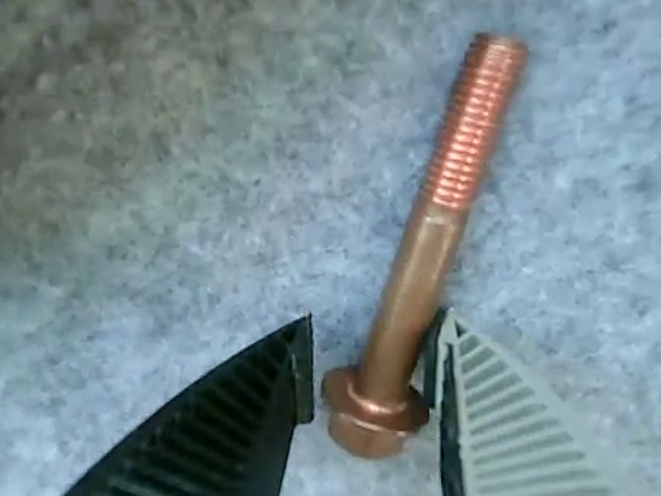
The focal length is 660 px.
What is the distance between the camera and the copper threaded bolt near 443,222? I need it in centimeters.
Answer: 10.7 cm
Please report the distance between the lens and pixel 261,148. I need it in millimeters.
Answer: 110 mm
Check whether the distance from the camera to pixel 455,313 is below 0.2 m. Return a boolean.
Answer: True
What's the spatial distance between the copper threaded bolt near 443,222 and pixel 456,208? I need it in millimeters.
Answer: 3 mm
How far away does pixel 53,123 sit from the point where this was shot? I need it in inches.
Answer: 4.4 in
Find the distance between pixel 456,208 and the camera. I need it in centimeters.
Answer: 10.6 cm
